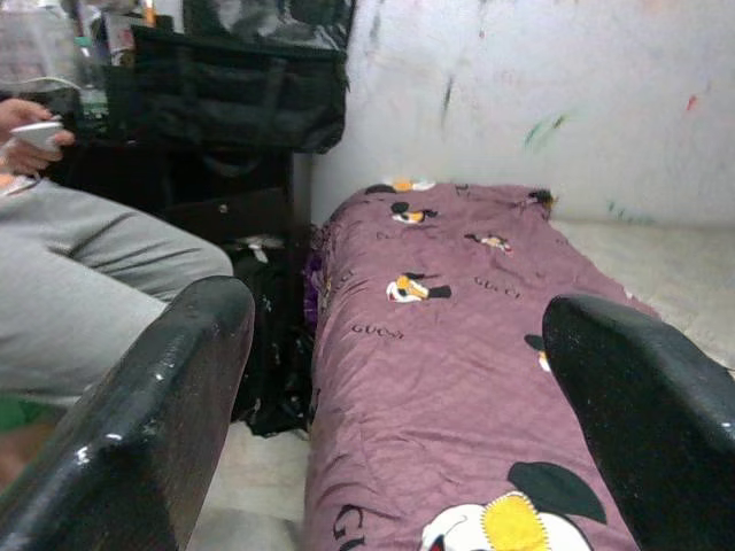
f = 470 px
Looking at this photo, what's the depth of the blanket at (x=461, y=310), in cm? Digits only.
84.8
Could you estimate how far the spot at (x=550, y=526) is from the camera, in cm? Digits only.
45.9
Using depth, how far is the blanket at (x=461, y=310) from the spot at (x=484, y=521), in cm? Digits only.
42.9
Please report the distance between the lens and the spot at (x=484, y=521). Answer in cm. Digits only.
46.1
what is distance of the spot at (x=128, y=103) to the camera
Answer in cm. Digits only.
95.4
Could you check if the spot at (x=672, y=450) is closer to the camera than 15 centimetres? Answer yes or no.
Yes
